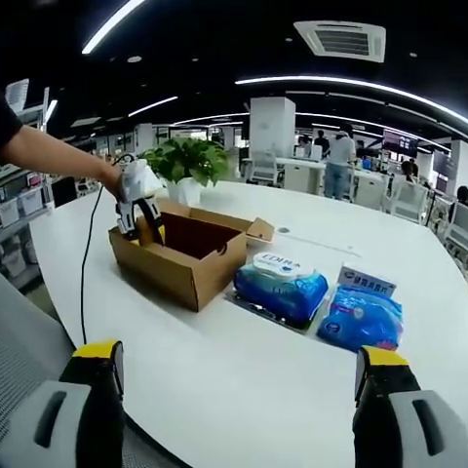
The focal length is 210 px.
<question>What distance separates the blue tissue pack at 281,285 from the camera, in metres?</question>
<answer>About 0.310 metres.</answer>
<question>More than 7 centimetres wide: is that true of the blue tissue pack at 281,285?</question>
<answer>Yep</answer>
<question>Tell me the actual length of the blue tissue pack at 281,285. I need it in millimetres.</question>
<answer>Roughly 140 millimetres.</answer>
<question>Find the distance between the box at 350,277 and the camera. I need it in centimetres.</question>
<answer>34.3 centimetres from the camera.</answer>
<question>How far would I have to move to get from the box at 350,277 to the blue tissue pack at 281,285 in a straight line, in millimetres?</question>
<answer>About 145 millimetres, straight-line.</answer>
